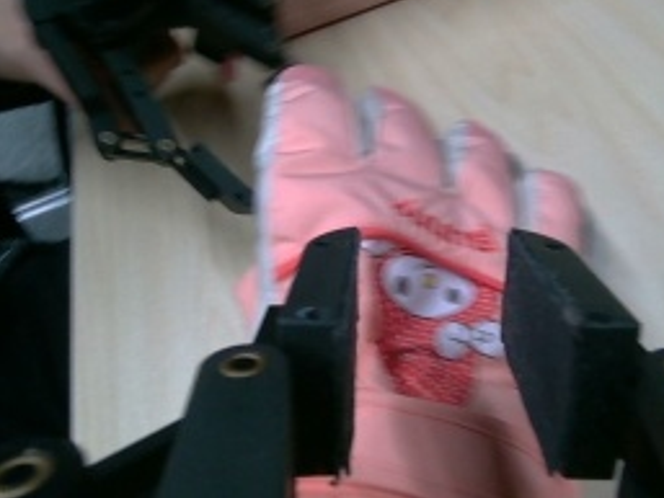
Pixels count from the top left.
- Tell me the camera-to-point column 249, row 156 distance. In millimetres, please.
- 306 mm
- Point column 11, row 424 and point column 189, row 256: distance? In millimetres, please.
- 149 mm
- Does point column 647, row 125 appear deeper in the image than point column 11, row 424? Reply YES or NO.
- NO
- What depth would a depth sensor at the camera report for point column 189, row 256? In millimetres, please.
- 280 mm
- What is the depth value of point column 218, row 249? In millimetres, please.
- 278 mm
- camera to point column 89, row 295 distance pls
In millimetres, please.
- 285 mm
